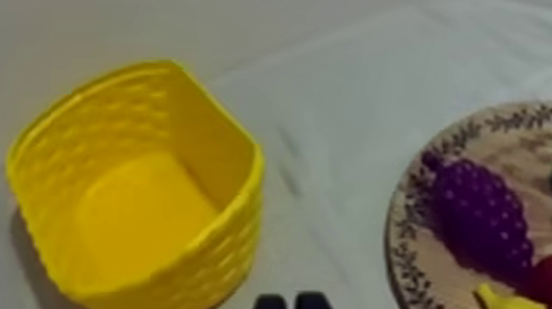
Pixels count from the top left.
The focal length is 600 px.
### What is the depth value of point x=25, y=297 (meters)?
0.541 m

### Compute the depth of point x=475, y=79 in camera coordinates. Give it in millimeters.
644 mm

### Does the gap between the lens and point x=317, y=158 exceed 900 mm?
no

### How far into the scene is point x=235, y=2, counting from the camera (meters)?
0.661 m

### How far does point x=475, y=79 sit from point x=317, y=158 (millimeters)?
207 mm

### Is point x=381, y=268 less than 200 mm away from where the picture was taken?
no

